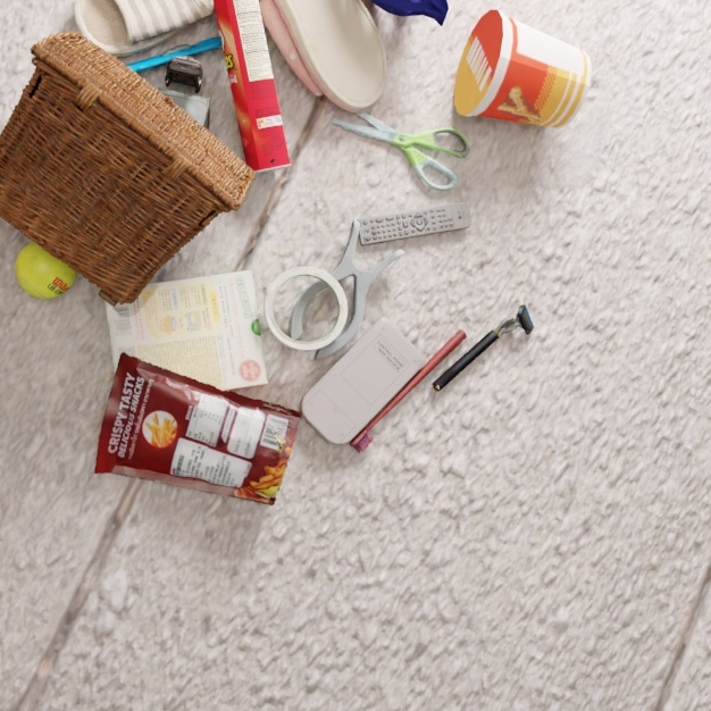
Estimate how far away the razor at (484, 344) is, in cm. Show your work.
Edges: (435, 390), (530, 313)
Actual size parallel to the image plane ≈ 14.3 cm
Size in pixels = √((530 - 435)² + (390 - 313)²) = 122 px
Focal length ≈ 1040 px
Distance = focal length × actual size / size in pixels = 1040 × 14.3 / 122 = 121.9 cm
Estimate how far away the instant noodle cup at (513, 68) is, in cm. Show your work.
Edges: (461, 55), (578, 108)
Actual size parallel to the image plane ≈ 15.0 cm
Size in pixels = √((578 - 461)² + (108 - 55)²) = 128 px
Distance = focal length × actual size / size in pixels = 1040 × 15.0 / 128 = 121.9 cm
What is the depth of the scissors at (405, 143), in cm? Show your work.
Edges: (337, 118), (446, 191)
Actual size parallel to the image plane ≈ 15.6 cm
Size in pixels = √((446 - 337)² + (191 - 118)²) = 131 px
Distance = focal length × actual size / size in pixels = 1040 × 15.6 / 131 = 123.8 cm
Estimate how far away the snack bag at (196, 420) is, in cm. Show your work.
Edges: (104, 409), (288, 461)
Actual size parallel to the image plane ≈ 20.8 cm
Size in pixels = √((288 - 104)² + (461 - 409)²) = 191 px
Distance = focal length × actual size / size in pixels = 1040 × 20.8 / 191 = 113.3 cm
